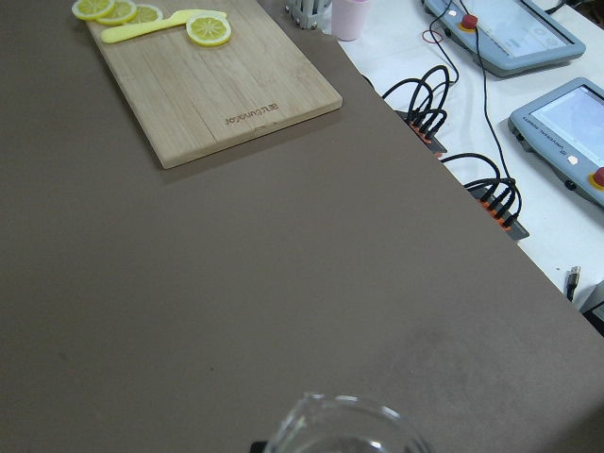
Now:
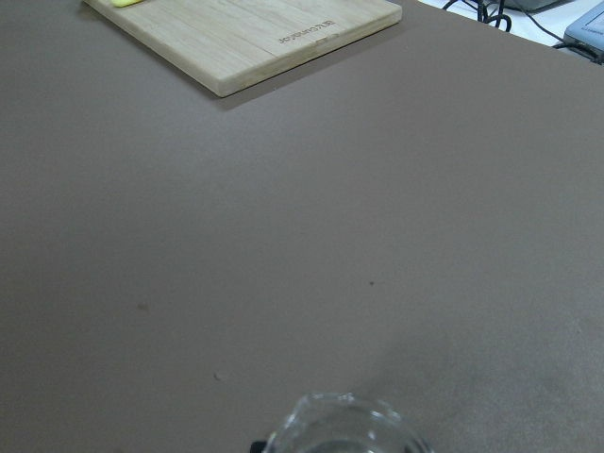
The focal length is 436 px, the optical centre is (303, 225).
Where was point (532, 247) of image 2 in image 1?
[328, 361]
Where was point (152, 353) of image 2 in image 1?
[60, 389]
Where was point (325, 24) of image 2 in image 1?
[270, 107]
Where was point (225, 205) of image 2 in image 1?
[137, 280]
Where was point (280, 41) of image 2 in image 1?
[226, 121]
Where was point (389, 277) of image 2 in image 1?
[224, 365]
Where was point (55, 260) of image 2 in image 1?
[12, 304]
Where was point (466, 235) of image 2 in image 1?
[290, 342]
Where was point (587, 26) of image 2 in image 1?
[529, 116]
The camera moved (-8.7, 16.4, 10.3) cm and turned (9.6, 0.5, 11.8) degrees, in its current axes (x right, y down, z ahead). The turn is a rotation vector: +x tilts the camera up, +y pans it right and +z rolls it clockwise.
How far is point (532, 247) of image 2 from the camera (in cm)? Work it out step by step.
Match in image 1: (328, 361)
Lens distortion: small
With the camera's turn undone = (328, 361) rotated by (-9.6, -0.5, -11.8) degrees = (363, 437)
Shift in y = 437 - 247 = 190 px
Pixels from centre = 437 - 225 = 212 px
Depth = (focal length * move down - pixels from centre * move ahead) / shift = (436 * 16.4 - 212 * 10.3) / 190 = (7150.4 - 2183.6) / 190 = 4966.8 / 190 = 26.1 cm
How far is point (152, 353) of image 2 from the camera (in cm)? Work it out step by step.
Match in image 1: (60, 389)
Lens distortion: small
With the camera's turn undone = (60, 389) rotated by (-9.6, -0.5, -11.8) degrees = (82, 533)
Shift in y = 533 - 353 = 180 px
Pixels from centre = 533 - 225 = 308 px
Depth = (focal length * move down - pixels from centre * move ahead) / shift = (436 * 16.4 - 308 * 10.3) / 180 = (7150.4 - 3172.4) / 180 = 3978 / 180 = 22.1 cm
